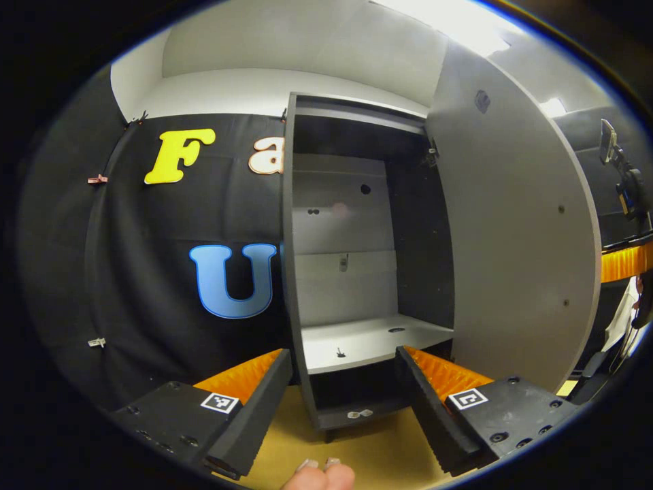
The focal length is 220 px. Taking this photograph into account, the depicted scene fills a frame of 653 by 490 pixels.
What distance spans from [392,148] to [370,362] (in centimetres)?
65.4

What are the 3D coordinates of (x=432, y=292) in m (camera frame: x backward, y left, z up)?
(-0.504, -0.278, -0.141)

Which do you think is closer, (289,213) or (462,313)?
(289,213)

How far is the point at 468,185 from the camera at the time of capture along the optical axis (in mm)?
367

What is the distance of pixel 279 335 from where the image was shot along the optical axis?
2.474 ft

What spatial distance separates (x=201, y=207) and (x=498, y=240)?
0.89m

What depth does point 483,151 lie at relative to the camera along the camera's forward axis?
311mm

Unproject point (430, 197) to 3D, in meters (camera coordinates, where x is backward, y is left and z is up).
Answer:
(-0.499, -0.266, 0.141)

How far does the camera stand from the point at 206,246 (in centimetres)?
70.5

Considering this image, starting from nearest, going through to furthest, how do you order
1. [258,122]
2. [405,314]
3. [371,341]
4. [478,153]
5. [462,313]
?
[478,153], [462,313], [371,341], [405,314], [258,122]

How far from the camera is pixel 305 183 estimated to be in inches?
25.90

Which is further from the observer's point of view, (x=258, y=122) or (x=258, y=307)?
(x=258, y=122)

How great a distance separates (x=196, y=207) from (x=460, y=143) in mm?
852

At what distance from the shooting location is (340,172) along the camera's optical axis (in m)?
0.69

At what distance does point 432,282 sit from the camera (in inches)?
20.03

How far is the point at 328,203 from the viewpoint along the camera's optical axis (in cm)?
66.9

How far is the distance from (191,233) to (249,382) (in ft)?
2.48

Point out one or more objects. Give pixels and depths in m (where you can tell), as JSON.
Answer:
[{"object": "bare white shelf", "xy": [374, 337], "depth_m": 0.463}, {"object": "tan tabletop", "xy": [374, 452]}, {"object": "dark cabinet", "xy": [296, 272]}]
